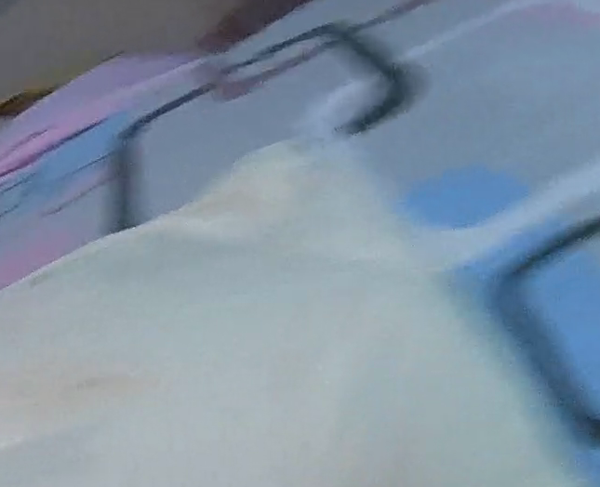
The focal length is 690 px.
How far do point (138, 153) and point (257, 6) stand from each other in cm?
130.9

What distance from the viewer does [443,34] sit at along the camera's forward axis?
57.6 cm

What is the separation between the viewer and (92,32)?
2.017 meters

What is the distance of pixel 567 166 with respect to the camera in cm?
37.2

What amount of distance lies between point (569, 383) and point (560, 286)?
5.7 centimetres

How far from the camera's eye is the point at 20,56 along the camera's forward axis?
1.974m

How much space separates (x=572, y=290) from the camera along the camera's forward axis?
0.304m

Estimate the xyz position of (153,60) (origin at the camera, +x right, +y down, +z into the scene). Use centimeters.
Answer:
(-23.2, -30.8, 110.5)

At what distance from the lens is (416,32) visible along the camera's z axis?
60.6 cm

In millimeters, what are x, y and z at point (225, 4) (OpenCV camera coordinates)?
(-210, -766, 2106)

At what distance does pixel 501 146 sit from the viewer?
0.414 metres

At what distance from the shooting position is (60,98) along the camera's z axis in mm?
1072

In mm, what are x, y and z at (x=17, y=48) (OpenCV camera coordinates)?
(-844, -631, 1966)

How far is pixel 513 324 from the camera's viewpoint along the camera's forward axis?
11.95 inches
